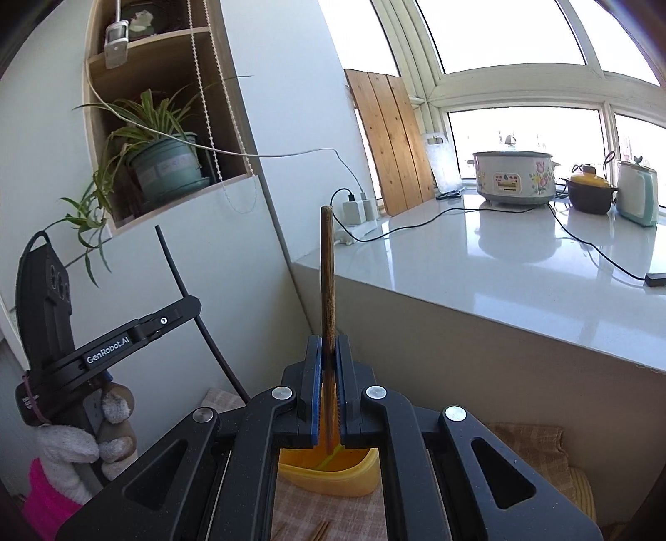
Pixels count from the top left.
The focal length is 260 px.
> From this vantage point, how far off is the surface at column 464, row 352 in cm? Just the number.
27.7
> Give the range difference of the surface at column 518, row 131 relative to the surface at column 475, row 308. Measure in cm. Just the number.
34.3
> Judging from the image, how far is the surface at column 518, row 131 from the surface at column 298, row 119 in cm? Just the number.
75.4
> Along the viewing direction, how far away is the surface at column 205, row 158 in cm? Just the number.
46.7
> Can you tell if the surface at column 298, row 119 is more than 22 cm away from the camera? Return a boolean.
true
